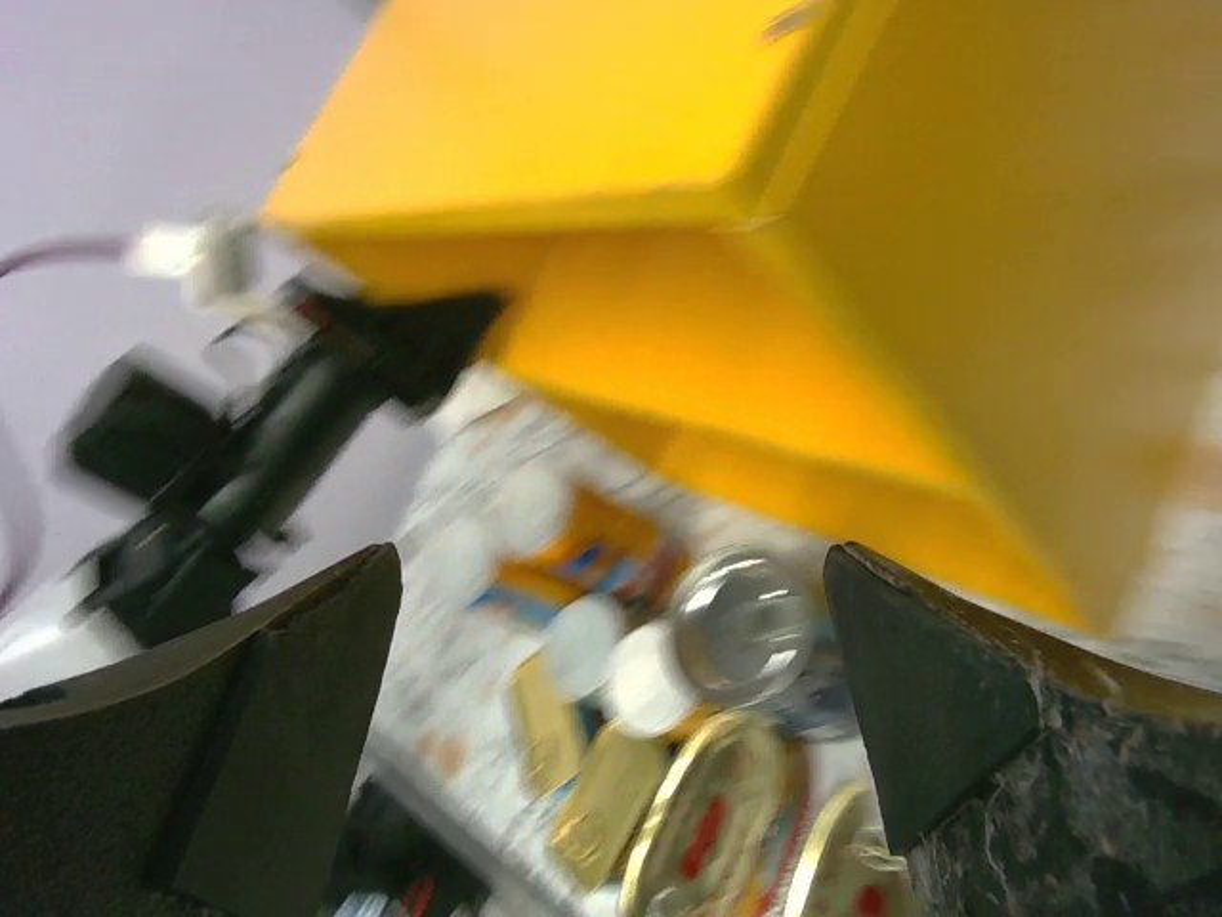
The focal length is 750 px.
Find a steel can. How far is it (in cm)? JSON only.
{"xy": [757, 648], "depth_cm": 36.6}
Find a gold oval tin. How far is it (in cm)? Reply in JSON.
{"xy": [694, 858], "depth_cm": 41.6}
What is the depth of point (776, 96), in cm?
13.8
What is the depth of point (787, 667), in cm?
35.1
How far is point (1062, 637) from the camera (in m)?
0.375
